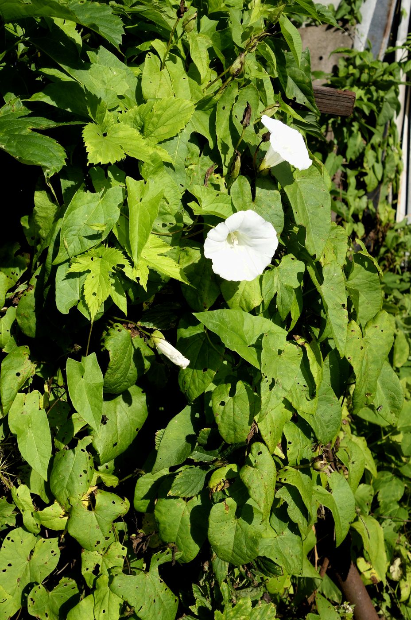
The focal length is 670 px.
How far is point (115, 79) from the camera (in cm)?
56.5
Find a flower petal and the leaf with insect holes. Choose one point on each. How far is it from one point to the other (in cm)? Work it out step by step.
Flower petal: at (241, 246), depth: about 56.5 cm
Leaf with insect holes: at (101, 276), depth: about 51.7 cm
Offset across the image: about 11.5 cm
Depth offset = 56.5 - 51.7 = 4.8 cm
Total distance = sqrt(offset across the image^2 + depth offset^2) = sqrt(11.5^2 + 4.8^2) = 12.5 cm
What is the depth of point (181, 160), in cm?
59.0
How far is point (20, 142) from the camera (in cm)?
50.0
